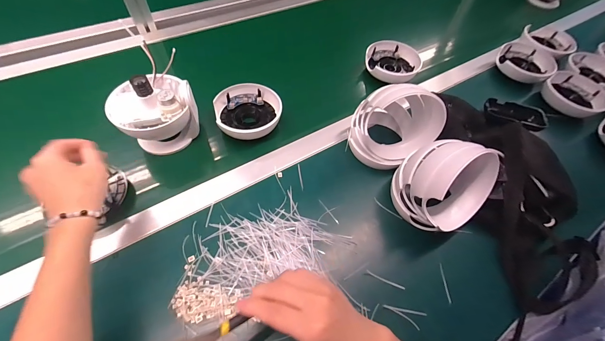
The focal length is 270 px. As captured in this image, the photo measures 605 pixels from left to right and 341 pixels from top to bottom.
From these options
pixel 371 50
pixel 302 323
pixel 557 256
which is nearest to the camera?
pixel 302 323

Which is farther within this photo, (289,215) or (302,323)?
(289,215)

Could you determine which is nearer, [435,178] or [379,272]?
[435,178]

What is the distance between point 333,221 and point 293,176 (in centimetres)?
9.6

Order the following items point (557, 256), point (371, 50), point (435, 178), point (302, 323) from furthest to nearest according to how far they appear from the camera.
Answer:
1. point (371, 50)
2. point (557, 256)
3. point (435, 178)
4. point (302, 323)

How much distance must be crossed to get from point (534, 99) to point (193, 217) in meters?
0.76

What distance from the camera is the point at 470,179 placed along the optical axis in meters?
0.37

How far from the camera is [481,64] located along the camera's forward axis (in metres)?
0.67

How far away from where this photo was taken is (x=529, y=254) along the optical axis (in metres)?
0.37

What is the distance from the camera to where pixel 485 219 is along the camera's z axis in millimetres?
405

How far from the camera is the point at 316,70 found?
0.91 metres

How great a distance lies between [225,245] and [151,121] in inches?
8.51

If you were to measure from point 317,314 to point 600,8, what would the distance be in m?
1.23

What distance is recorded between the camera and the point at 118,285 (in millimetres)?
335

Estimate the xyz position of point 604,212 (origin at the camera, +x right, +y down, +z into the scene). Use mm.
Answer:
(592, 83, 525)

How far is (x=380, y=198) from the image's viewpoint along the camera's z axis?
1.403 feet

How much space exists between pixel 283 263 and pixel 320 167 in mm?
169

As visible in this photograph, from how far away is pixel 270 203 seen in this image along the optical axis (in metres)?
0.41

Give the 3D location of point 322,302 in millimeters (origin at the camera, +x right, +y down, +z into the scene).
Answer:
(17, 113, 230)

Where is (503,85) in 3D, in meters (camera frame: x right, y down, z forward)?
(0.481, -0.202, 0.640)

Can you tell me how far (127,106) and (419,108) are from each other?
1.476ft

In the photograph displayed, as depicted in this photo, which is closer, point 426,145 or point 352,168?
point 426,145

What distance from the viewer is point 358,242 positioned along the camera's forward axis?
1.271ft
